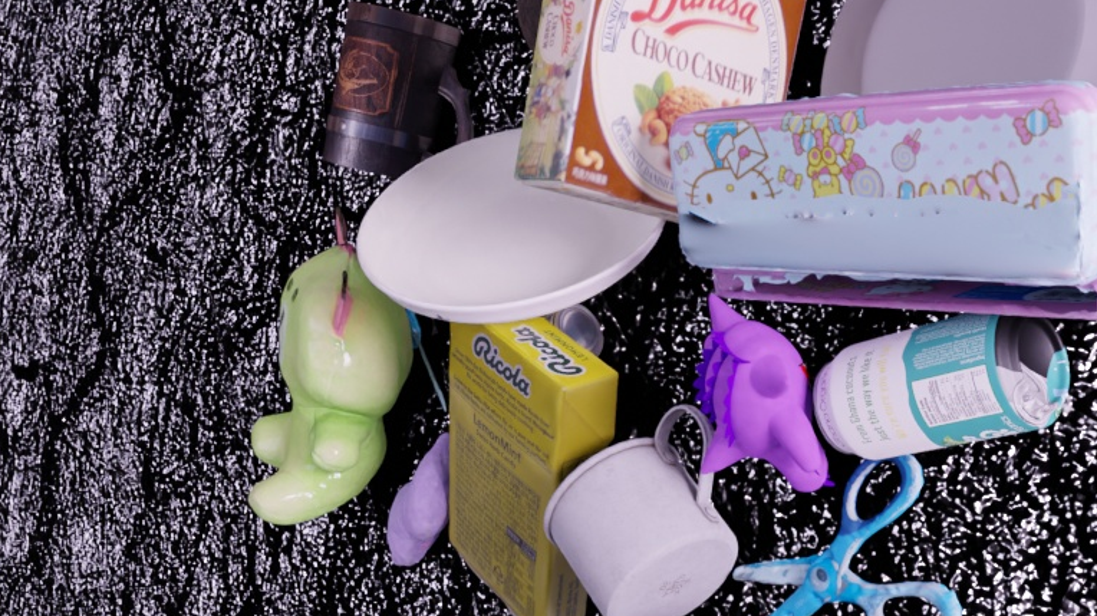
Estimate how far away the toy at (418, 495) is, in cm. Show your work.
Edge pixels: (449, 434), (394, 565)
Real span ≈ 9.4 cm
Span in the image = sqrt((449 - 394)^2 + (565 - 434)^2) = 142 px
Focal length ≈ 1320 px
Depth = focal length * real span / span in the image = 1320 * 9.4 / 142 = 87.4 cm
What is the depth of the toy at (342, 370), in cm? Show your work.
Edge pixels: (342, 214), (274, 523)
Real span ≈ 22.3 cm
Span in the image = sqrt((342 - 274)^2 + (523 - 214)^2) = 316 px
Depth = focal length * real span / span in the image = 1320 * 22.3 / 316 = 93.2 cm
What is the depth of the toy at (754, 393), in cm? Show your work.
Edge pixels: (713, 295), (725, 468)
Real span ≈ 8.4 cm
Span in the image = sqrt((725 - 713)^2 + (468 - 295)^2) = 173 px
Depth = focal length * real span / span in the image = 1320 * 8.4 / 173 = 64.1 cm
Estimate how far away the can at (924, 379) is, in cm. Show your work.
Edge pixels: (812, 408), (1067, 361)
Real span ≈ 11.4 cm
Span in the image = sqrt((1067 - 812)^2 + (408 - 361)^2) = 259 px
Depth = focal length * real span / span in the image = 1320 * 11.4 / 259 = 58.1 cm
